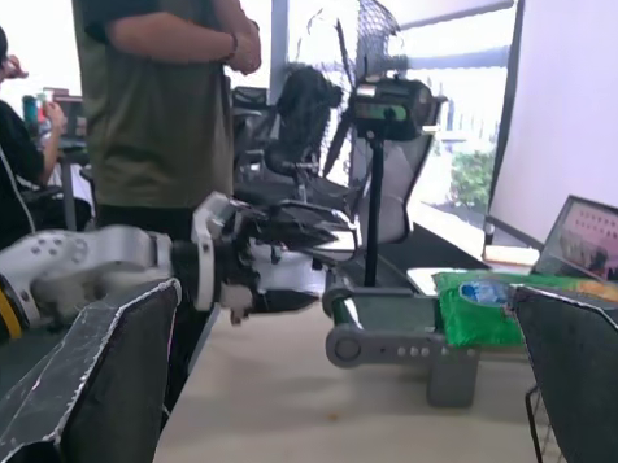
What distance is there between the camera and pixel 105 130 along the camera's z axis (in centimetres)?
97.7

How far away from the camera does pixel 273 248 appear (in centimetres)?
48.5

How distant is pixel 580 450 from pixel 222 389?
0.417 m

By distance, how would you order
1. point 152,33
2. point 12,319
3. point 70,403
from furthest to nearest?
point 152,33
point 12,319
point 70,403

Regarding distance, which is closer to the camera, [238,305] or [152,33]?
[238,305]

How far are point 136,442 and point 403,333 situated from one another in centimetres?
39.3

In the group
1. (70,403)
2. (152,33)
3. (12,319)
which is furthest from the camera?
(152,33)

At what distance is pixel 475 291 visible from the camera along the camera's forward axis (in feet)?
1.599

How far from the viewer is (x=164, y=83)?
969 mm

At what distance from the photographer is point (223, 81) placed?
101.2 cm

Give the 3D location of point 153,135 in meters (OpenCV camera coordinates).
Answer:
(-0.297, -0.184, 0.979)

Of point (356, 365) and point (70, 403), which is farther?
point (356, 365)

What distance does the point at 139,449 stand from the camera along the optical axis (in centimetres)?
7.7

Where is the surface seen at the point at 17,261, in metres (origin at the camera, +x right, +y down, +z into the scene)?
(-0.213, 0.022, 0.369)

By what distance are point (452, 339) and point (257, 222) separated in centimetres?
20.3

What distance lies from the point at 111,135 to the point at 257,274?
25.44 inches

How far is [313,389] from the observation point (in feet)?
1.566

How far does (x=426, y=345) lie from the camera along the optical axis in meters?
0.450

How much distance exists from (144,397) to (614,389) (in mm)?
70

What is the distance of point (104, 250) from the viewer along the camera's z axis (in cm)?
39.1

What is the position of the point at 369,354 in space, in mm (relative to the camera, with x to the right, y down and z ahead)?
(53, 108, 445)

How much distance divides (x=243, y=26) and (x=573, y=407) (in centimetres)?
101.4

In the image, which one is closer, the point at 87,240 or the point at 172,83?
the point at 87,240
